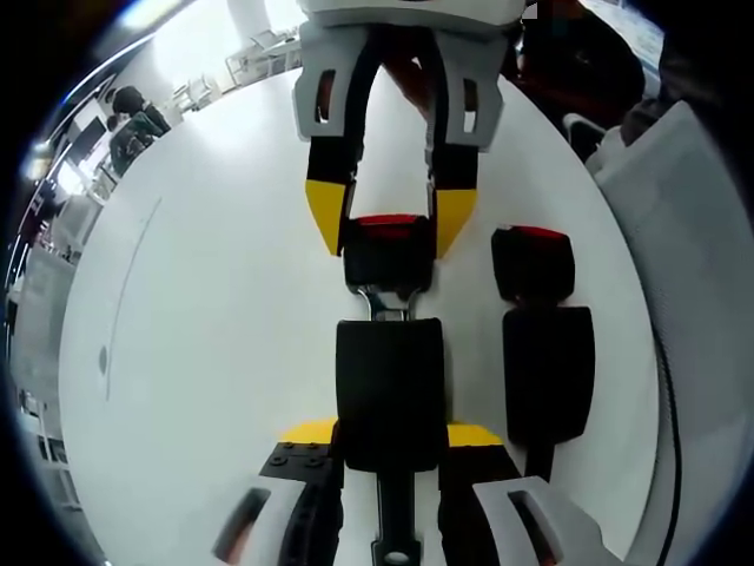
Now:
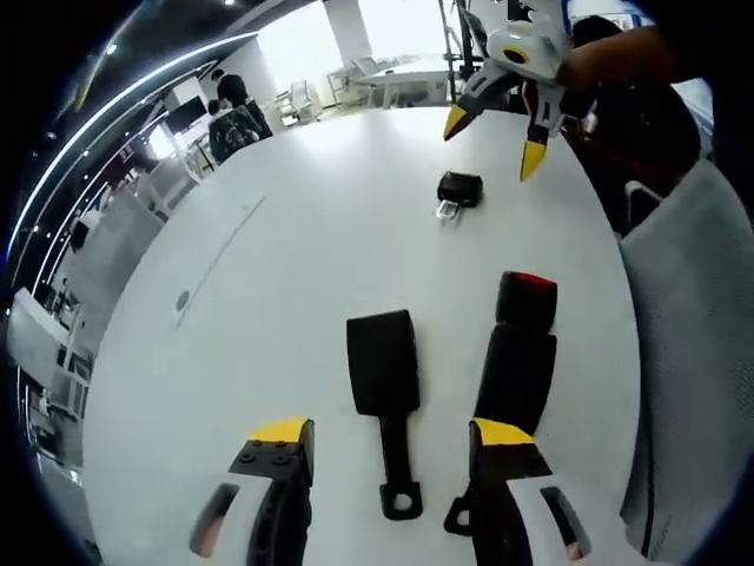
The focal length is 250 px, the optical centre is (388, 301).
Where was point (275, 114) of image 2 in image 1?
[174, 112]
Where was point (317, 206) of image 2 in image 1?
[219, 192]
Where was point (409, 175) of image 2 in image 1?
hidden
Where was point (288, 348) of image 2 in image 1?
[228, 402]
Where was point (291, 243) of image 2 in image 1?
[195, 249]
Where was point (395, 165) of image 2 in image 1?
hidden
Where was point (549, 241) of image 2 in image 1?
[526, 180]
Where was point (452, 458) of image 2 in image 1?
hidden
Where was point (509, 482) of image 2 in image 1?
on the gripper
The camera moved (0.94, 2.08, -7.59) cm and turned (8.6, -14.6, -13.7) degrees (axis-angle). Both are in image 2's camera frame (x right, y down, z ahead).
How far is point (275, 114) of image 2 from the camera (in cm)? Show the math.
Match in image 1: (174, 112)
Lens distortion: too large to triangulate
Depth by eye ≈ 270.4 cm
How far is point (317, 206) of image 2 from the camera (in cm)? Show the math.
Match in image 1: (219, 192)
Lens distortion: too large to triangulate
Depth by eye ≈ 33.9 cm
